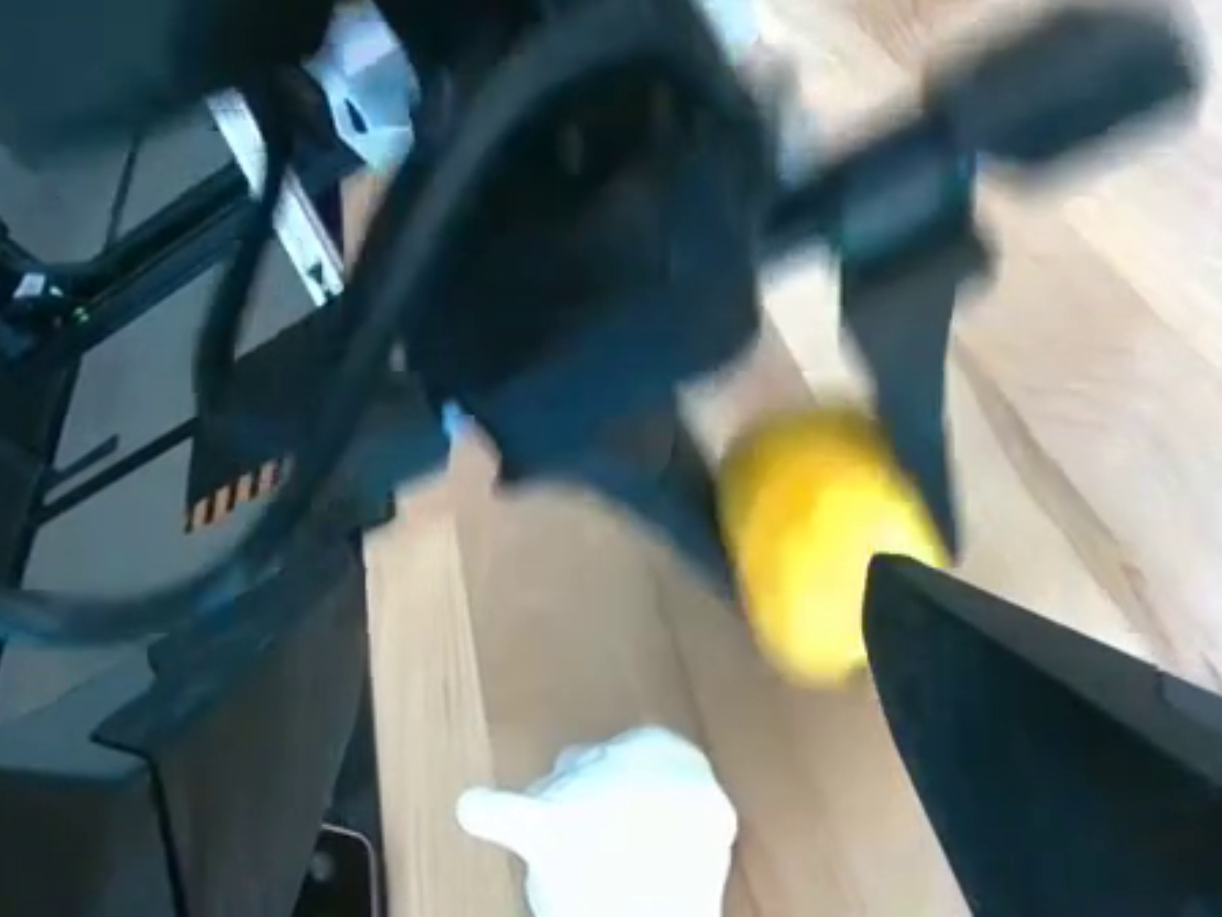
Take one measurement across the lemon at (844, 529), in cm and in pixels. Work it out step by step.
Actual size ≈ 4.2 cm
Edges: (740, 582), (916, 494)
Size in pixels = √((916 - 740)² + (582 - 494)²) = 197 px
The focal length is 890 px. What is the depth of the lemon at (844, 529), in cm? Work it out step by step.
Distance = focal length × actual size / size in pixels = 890 × 4.2 / 197 = 19.0 cm
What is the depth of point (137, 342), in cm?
272.7
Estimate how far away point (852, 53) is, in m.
0.376
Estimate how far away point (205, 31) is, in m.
0.108
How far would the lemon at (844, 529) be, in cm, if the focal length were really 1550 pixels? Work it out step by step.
Distance = focal length × actual size / size in pixels = 1550 × 4.2 / 197 = 33.0 cm
